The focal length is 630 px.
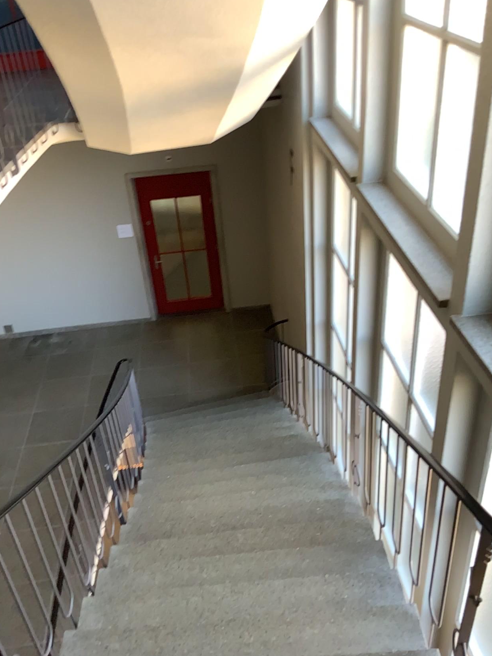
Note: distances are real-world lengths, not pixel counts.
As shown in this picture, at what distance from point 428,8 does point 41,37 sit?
2.01m

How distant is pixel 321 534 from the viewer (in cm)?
372

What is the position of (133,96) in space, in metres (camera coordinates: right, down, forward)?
(-0.74, -1.52, 4.16)

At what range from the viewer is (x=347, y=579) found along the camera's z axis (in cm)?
317

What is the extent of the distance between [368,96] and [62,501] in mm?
2943

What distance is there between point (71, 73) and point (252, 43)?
47.6 inches

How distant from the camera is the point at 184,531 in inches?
156

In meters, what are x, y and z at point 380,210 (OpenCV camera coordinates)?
(0.82, -0.72, 3.84)

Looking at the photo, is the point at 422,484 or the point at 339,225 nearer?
the point at 422,484

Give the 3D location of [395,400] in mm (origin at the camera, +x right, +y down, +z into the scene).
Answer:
(1027, 499, 4309)

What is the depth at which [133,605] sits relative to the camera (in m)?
3.12

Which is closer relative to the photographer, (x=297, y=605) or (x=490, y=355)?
(x=490, y=355)

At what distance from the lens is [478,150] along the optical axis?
7.56ft

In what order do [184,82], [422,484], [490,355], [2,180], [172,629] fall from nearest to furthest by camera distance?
[490,355], [172,629], [422,484], [184,82], [2,180]

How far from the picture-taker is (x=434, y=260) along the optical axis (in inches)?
122

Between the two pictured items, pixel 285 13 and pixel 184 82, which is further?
pixel 184 82

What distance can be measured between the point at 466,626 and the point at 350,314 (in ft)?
9.21

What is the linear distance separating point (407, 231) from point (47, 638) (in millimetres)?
2646

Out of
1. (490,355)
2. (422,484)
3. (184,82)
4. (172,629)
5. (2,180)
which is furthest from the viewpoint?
(2,180)

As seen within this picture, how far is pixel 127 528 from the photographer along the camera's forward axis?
412cm

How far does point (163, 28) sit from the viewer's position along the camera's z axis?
310cm

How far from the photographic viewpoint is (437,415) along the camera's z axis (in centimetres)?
310

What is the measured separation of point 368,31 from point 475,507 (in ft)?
9.30
